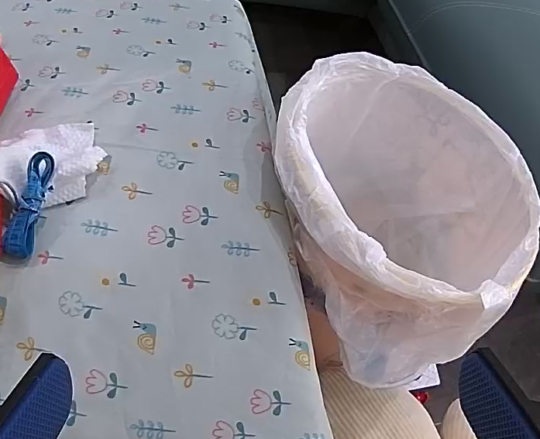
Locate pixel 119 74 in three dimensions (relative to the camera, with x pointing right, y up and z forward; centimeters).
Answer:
(-13.3, 12.9, 39.9)

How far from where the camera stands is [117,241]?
0.311 m

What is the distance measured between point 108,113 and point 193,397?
0.235m

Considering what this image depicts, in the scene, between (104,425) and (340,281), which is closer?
(104,425)

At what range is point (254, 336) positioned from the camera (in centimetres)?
29.6

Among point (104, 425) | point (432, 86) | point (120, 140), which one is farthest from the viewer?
point (432, 86)

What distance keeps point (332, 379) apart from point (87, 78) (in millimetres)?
354

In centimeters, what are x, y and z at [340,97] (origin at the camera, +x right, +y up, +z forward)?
(6.7, 11.6, 44.2)

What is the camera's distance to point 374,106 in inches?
18.56

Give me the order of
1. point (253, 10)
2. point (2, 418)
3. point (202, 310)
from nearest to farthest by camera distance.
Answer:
point (2, 418), point (202, 310), point (253, 10)

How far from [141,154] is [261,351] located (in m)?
0.173

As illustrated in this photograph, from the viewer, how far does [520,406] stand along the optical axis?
83 mm

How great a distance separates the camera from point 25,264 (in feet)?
0.931

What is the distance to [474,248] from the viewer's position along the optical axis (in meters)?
0.465

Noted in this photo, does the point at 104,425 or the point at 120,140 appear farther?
the point at 120,140

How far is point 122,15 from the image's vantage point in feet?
1.481

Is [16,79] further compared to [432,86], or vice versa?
[432,86]

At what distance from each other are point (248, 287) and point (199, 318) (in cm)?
4.0

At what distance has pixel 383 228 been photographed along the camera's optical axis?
58.2cm

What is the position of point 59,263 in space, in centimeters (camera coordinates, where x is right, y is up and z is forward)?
(-13.7, -2.8, 29.1)

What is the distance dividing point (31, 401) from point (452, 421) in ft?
1.594

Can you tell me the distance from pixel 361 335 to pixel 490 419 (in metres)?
0.279
